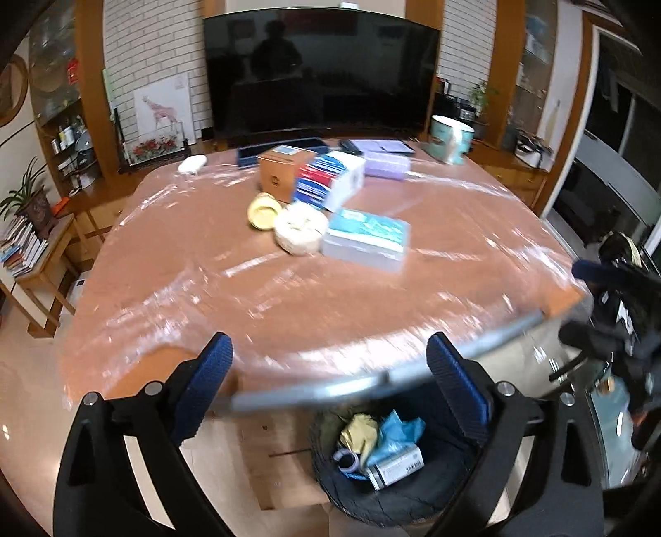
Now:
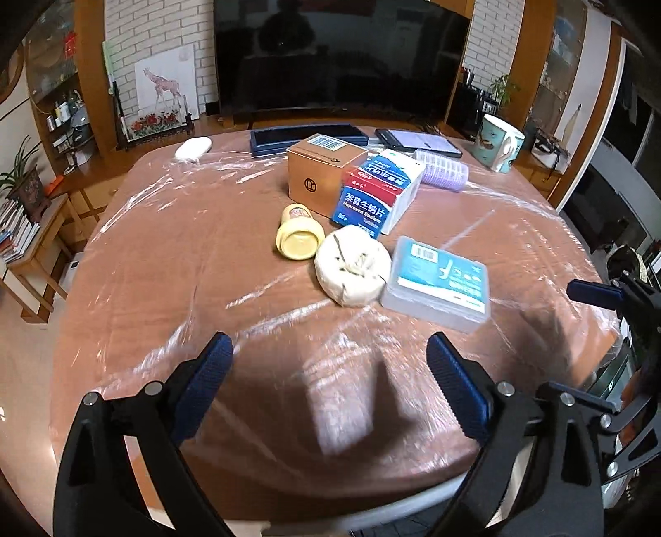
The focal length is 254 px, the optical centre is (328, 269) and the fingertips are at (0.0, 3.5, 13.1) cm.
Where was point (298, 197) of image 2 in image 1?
[268, 190]
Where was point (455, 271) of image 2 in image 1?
[376, 224]
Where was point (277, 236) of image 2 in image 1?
[248, 212]
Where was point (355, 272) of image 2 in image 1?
[298, 228]
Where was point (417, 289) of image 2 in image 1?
[343, 236]
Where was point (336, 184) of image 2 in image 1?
[292, 177]
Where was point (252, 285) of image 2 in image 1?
[231, 247]
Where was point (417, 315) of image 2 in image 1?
[350, 260]
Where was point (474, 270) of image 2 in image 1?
[395, 224]
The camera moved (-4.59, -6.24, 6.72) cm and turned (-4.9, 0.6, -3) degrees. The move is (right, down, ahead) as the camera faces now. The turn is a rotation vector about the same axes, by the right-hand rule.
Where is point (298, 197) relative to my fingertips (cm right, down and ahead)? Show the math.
Same point in image 1: (268, 190)
Lens distortion: too large to triangulate
Depth ≈ 23.6 cm
Right of the camera ≈ -2.8 cm
Down from the camera ≈ -6.9 cm
From the fingertips = (right, down, depth) - fingertips = (-2.8, -6.9, 23.6) - (0.0, 3.5, 13.1) = (-2.8, -10.4, 10.5) cm
Between the fingers? no
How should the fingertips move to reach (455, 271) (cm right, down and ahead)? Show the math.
Same point in image 1: (376, 224)
Lens distortion: too large to triangulate
Depth ≈ 17.3 cm
Right of the camera ≈ 9.5 cm
Down from the camera ≈ 0.1 cm
From the fingertips = (right, down, depth) - fingertips = (9.5, 0.1, 17.3) - (0.0, 3.5, 13.1) = (9.5, -3.4, 4.2) cm
Between the fingers? no
